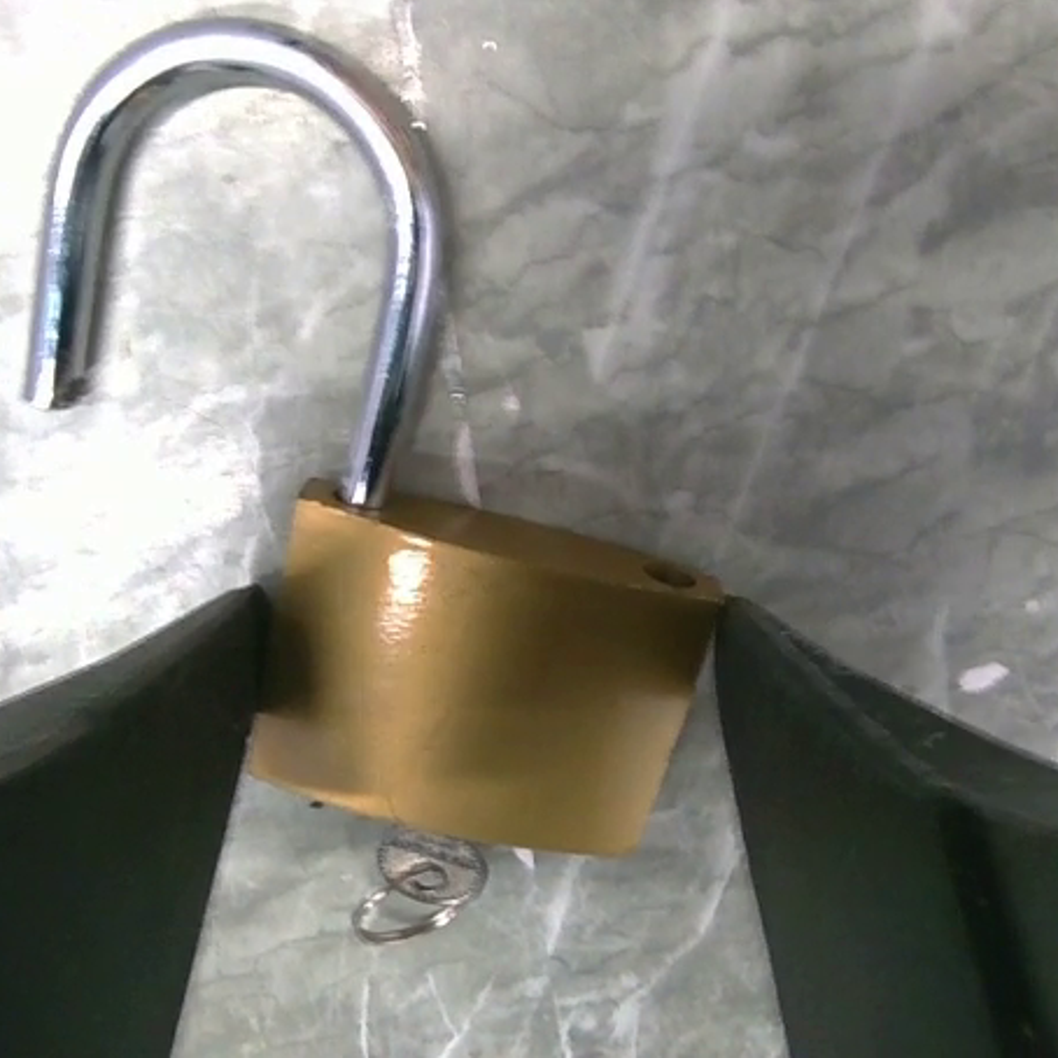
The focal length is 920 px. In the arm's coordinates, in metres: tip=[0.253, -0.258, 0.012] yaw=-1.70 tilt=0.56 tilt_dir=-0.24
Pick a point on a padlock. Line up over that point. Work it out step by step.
Padlock: at (485, 672)
Going straight down, the gripper lands at: (489, 612)
Error right in the image ≈ 0.000 m
Error up in the image ≈ 0.001 m
Image right, in the arm's axes = (cos(yaw), sin(yaw)) = (cos(-1.70), sin(-1.70)) = (-0.129, -0.992)
Image up, in the arm's axes = (-sin(yaw), cos(yaw)) = (0.992, -0.129)
Move = error right * image right + error up * image up = 0.000 * (-0.129, -0.992) + 0.001 * (0.992, -0.129) = (0.001, 0.000) m
Target = tip + move = (0.253, -0.258) + (0.001, 0.000) = (0.254, -0.258) m
Length of the move = sqrt(0.001^2 + 0.000^2) = 0.001 m
Lined up already (within 0.02 m)? 0.001 < 0.02, so yes
